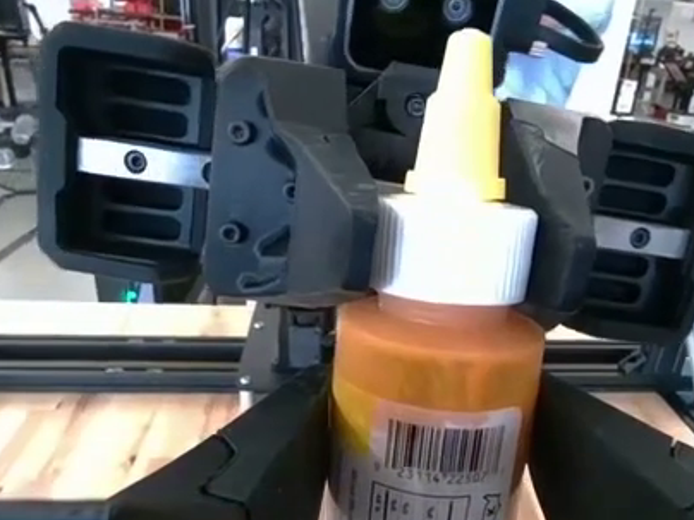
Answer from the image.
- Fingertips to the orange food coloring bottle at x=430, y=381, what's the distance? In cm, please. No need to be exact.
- 3 cm.
